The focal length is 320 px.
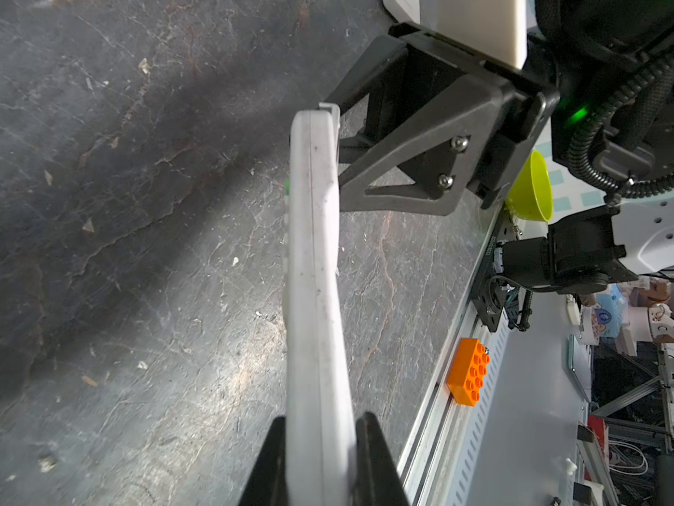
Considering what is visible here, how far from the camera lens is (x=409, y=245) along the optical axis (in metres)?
0.34

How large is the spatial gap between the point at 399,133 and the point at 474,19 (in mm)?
66

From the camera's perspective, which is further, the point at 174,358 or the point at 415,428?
the point at 415,428

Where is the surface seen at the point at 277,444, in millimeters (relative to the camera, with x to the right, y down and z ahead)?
(-15, 43, 78)

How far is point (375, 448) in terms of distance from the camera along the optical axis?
0.257 feet

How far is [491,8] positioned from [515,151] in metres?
0.06

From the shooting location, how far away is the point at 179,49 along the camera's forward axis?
187 millimetres

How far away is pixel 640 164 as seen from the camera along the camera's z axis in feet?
0.75

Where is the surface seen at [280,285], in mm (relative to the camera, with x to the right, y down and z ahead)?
(-39, 20, 219)

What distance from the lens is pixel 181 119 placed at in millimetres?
183

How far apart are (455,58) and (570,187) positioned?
65.6cm

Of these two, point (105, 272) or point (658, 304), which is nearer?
point (105, 272)

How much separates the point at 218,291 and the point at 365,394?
0.15m

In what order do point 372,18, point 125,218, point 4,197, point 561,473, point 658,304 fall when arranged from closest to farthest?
point 4,197
point 125,218
point 372,18
point 561,473
point 658,304

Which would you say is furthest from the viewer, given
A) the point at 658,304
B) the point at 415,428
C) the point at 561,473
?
the point at 658,304

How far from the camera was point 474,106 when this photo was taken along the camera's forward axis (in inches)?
5.60

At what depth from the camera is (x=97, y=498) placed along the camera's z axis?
13.8cm

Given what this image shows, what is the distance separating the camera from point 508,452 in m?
0.45

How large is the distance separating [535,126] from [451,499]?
0.34 meters

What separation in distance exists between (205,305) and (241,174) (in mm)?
81

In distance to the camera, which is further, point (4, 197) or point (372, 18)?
point (372, 18)

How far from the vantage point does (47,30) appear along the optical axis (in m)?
0.14

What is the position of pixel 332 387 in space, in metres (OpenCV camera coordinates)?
(-0.001, 0.030, 0.077)
